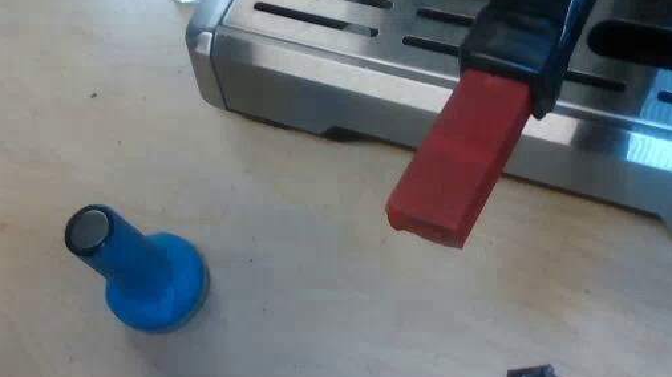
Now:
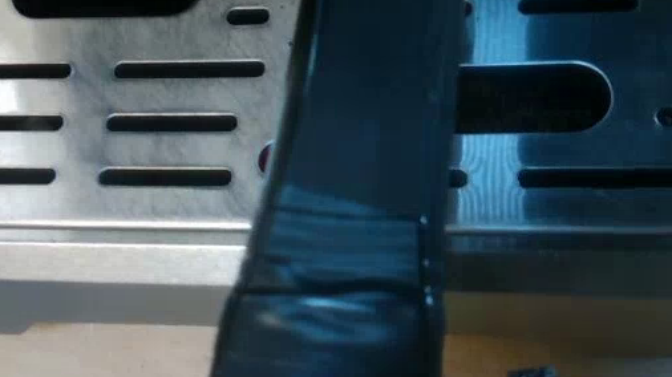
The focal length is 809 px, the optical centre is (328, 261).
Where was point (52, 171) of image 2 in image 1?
[377, 30]
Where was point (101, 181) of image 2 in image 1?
[403, 41]
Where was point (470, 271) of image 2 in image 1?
[607, 142]
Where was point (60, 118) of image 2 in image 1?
[391, 3]
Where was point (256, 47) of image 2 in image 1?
out of view
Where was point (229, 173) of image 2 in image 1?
hidden
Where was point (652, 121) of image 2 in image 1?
out of view
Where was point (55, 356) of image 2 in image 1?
[328, 160]
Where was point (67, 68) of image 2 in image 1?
out of view
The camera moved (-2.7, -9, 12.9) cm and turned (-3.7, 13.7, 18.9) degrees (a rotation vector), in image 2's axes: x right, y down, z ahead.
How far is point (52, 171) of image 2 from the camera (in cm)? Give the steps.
Same point in image 1: (377, 30)
Lens distortion: small
With the camera's turn undone = (377, 30) rotated by (3.7, -13.7, -18.9) degrees = (93, -5)
Disparity in y = -5 - 171 = -176 px
Pixels from centre = -5 - 261 = -266 px
Depth = (focal length * move down - pixels from centre * move ahead) / disparity = (809 * (-9) - (-266) * 12.9) / (-176) = (-7281 - (-3431.4)) / (-176) = -3849.6 / (-176) = 21.9 cm
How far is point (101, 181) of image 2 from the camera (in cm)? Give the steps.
Same point in image 1: (403, 41)
Lens distortion: small
With the camera's turn undone = (403, 41) rotated by (3.7, -13.7, -18.9) degrees = (124, 0)
Disparity in y = 0 - 181 = -181 px
Pixels from centre = 0 - 261 = -261 px
Depth = (focal length * move down - pixels from centre * move ahead) / disparity = (809 * (-9) - (-261) * 12.9) / (-181) = (-7281 - (-3366.9)) / (-181) = -3914.1 / (-181) = 21.6 cm
